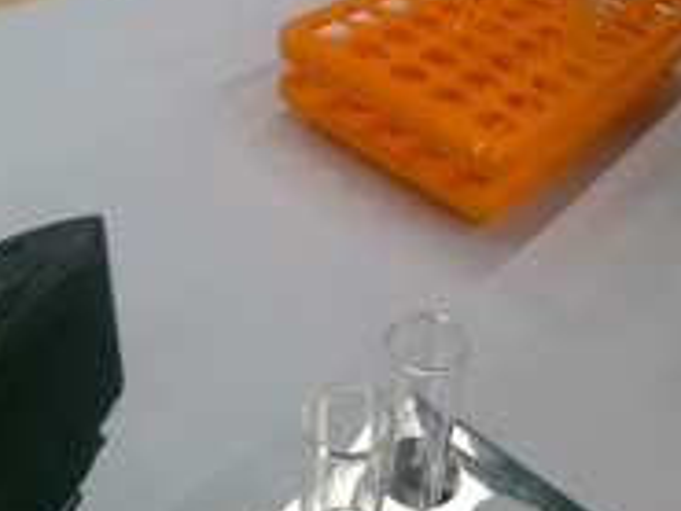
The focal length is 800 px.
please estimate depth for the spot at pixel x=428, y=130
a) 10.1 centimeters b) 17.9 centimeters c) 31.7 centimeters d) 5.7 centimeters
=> c) 31.7 centimeters
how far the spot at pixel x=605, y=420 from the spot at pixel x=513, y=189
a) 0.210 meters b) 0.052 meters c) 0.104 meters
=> c) 0.104 meters
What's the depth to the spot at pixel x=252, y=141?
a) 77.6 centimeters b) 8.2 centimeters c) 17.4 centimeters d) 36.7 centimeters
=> d) 36.7 centimeters
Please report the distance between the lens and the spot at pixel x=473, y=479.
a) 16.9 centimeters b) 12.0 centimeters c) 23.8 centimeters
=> a) 16.9 centimeters
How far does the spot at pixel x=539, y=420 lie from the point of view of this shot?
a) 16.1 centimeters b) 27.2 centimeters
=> b) 27.2 centimeters
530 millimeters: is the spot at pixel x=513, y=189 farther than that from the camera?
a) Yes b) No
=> b) No
